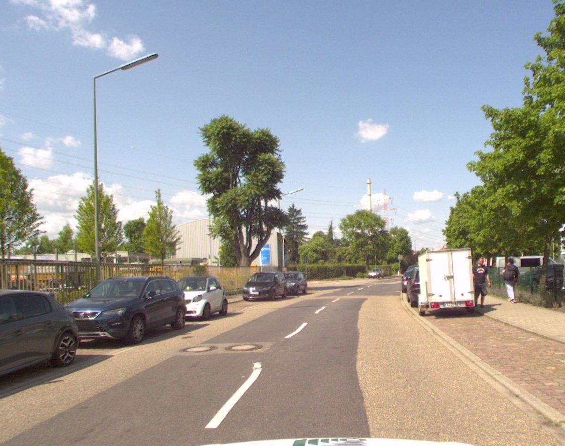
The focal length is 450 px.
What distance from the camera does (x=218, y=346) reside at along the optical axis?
31.0 feet

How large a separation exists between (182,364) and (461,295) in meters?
8.93

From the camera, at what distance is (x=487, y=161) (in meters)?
15.8

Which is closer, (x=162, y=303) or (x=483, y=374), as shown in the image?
(x=483, y=374)

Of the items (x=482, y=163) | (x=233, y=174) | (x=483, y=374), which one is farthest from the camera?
(x=233, y=174)

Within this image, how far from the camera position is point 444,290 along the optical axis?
13296mm

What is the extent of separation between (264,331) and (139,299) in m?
3.16

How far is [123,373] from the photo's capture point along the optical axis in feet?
23.8

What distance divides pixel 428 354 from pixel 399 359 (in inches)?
33.7

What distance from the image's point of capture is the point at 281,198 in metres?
42.2

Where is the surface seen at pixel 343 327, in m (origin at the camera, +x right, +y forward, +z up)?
(1.66, 11.76, -2.76)

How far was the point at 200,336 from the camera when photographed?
11.6 m

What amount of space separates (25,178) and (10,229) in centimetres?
176

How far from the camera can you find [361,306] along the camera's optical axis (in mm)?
18935

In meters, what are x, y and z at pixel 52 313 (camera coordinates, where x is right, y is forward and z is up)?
(-4.07, 8.40, -1.62)

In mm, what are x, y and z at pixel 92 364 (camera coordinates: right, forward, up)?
(-3443, 8481, -2584)

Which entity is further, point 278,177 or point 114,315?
point 278,177

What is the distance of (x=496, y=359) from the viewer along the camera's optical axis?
7.17 meters

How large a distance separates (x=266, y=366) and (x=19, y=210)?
11.1 metres

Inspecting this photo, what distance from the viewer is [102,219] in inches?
751

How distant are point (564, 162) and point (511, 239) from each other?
1024cm

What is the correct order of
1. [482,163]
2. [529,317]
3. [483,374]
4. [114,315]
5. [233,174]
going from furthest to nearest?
[233,174] > [482,163] > [529,317] > [114,315] > [483,374]

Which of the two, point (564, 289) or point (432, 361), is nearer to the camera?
point (432, 361)
